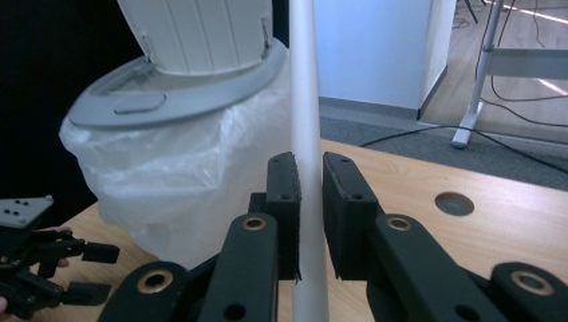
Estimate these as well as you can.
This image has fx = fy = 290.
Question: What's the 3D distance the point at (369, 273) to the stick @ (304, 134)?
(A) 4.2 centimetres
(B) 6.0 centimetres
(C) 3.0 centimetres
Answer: (B) 6.0 centimetres

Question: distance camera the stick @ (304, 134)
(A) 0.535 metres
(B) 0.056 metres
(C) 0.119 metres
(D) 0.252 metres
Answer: (C) 0.119 metres

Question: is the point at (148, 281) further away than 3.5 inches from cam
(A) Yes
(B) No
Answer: (B) No

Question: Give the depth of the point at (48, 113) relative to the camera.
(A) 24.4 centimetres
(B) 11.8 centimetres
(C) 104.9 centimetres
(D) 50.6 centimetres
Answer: (C) 104.9 centimetres

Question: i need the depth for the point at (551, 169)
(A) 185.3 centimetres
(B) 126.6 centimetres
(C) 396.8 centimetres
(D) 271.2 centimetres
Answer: (B) 126.6 centimetres

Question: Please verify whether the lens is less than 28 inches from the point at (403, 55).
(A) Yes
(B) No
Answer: (B) No

